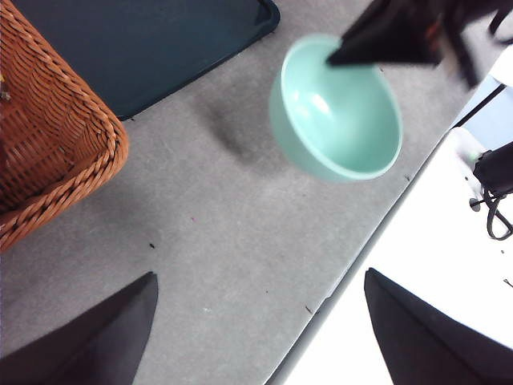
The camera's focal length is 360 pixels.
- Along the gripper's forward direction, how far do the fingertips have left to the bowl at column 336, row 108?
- Roughly 26.4 cm.
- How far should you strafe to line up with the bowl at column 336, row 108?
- Looks like 7.2 cm to the right.
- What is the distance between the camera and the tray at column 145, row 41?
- Roughly 37.4 cm from the viewpoint.
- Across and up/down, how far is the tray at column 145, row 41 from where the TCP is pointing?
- 12.1 cm to the left and 8.5 cm up should do it.
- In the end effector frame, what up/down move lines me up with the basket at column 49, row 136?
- The basket at column 49, row 136 is 0.9 cm up.
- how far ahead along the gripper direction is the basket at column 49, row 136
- Approximately 19.4 cm.
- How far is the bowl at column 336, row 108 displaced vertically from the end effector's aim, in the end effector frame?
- Should be 2.3 cm up.
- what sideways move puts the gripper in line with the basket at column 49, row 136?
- About 17.7 cm to the left.
